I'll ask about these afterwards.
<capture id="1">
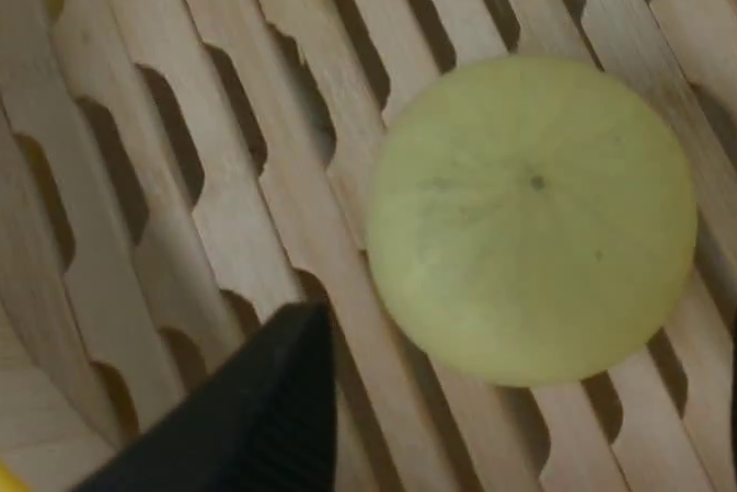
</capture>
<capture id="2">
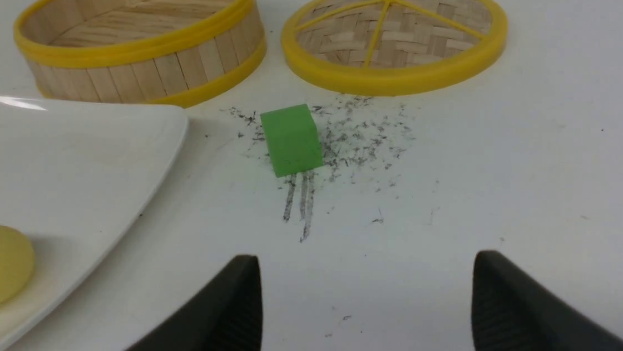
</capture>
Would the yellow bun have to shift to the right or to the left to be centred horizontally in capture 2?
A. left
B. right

B

